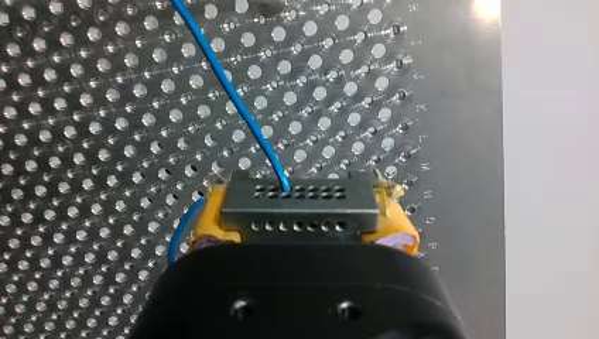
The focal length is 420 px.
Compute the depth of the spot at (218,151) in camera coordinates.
32.8 cm

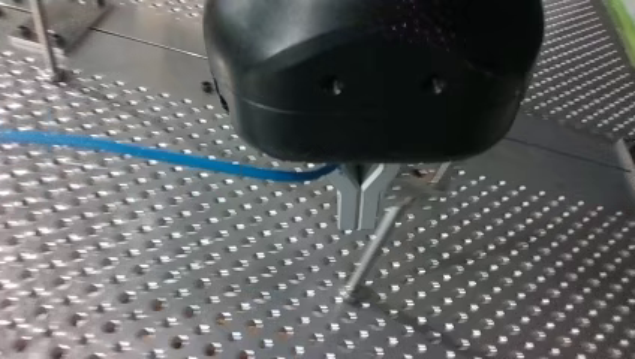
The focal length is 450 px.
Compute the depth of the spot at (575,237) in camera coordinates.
40.3 cm

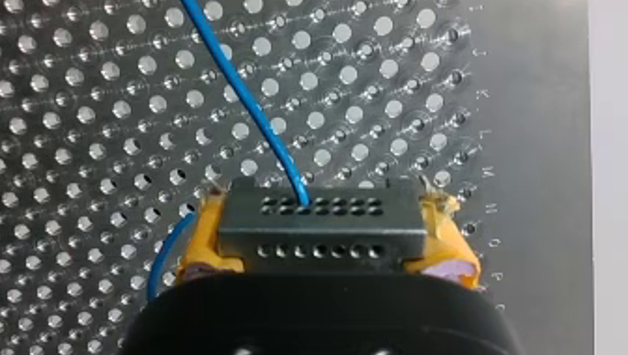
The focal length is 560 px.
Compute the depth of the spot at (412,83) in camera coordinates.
30.4 cm

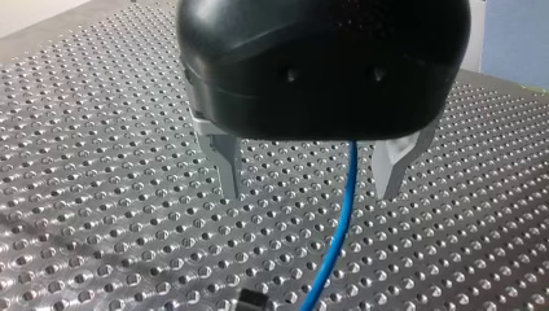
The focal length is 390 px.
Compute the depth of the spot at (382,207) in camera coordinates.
34.6 cm

